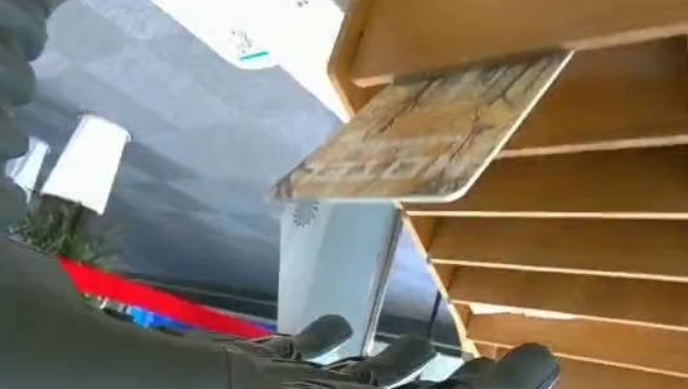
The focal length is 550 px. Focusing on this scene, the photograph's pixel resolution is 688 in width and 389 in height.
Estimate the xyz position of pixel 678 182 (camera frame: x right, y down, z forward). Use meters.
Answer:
(0.092, -0.003, 0.142)

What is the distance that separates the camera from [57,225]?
253.4cm

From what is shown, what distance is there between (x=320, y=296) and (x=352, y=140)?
3.818 feet

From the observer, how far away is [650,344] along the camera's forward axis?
18.9 centimetres

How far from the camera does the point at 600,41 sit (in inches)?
4.79

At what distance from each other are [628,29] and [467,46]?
1.62 inches

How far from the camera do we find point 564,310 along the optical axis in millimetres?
191

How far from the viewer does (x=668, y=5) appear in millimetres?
114

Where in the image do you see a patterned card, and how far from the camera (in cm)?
[426, 137], 11.8 cm

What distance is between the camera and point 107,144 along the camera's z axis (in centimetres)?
269.5

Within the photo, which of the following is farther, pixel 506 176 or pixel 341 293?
pixel 341 293

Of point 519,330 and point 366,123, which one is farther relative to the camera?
point 519,330

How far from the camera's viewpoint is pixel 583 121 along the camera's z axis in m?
0.142

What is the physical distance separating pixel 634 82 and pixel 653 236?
0.174ft

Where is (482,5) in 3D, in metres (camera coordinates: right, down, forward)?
(0.038, -0.051, 0.149)

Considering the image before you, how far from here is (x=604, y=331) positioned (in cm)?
20.1

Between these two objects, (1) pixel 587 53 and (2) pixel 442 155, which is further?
(1) pixel 587 53
